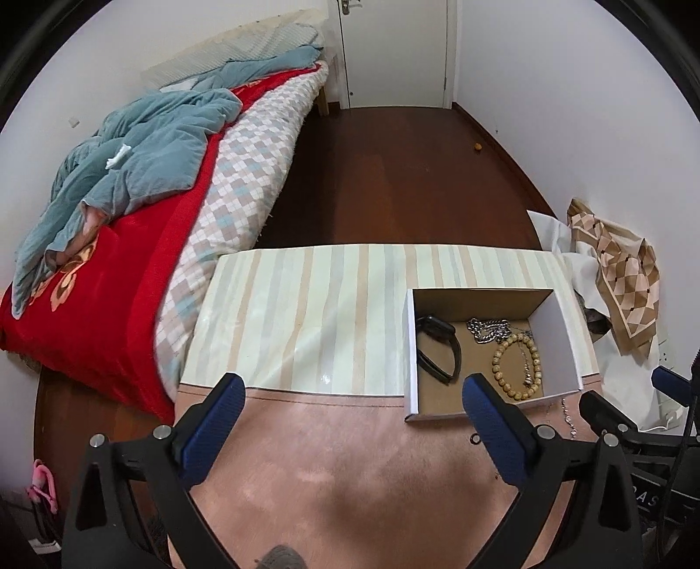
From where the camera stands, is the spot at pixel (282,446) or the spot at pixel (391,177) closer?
the spot at pixel (282,446)
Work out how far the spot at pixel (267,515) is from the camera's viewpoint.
20.4 cm
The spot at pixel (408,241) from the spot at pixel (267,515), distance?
93.8 cm
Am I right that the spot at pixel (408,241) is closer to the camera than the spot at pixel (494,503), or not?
no
